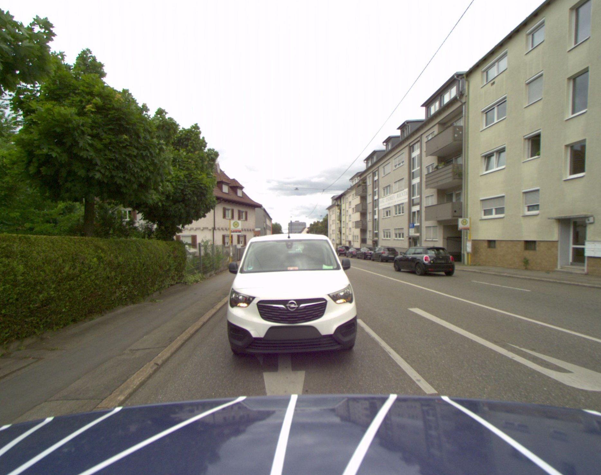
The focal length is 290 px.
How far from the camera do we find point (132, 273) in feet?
22.3

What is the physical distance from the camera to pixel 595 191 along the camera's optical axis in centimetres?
1258

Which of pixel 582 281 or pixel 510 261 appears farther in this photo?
pixel 510 261

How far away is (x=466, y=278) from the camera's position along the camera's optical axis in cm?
1422

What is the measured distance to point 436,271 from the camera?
509 inches

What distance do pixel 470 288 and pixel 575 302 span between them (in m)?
2.87

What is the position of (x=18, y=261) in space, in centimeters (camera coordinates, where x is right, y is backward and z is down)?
(-394, -399, 34)

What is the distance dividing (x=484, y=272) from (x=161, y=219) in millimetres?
16740

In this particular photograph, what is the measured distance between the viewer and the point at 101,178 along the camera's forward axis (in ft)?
17.4

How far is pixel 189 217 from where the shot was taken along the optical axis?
32.4 feet

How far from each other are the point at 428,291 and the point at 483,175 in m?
13.6

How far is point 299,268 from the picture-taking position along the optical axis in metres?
5.80

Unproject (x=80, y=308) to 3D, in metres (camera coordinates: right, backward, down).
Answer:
(-3.95, -5.11, 1.26)

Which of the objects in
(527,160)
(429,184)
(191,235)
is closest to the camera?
(527,160)

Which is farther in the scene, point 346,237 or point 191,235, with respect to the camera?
point 346,237

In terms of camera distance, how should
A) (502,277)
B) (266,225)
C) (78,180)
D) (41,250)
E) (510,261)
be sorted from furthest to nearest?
(266,225) → (510,261) → (502,277) → (78,180) → (41,250)

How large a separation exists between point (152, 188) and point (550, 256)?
17.7 m

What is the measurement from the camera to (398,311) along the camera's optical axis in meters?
7.11

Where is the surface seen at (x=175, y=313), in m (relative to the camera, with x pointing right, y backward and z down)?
(-3.02, -6.94, 1.84)

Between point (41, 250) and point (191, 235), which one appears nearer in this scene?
point (41, 250)

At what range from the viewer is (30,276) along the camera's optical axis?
4097 millimetres

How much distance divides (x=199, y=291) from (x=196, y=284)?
1.65 meters

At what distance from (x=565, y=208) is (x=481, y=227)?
5.86 metres
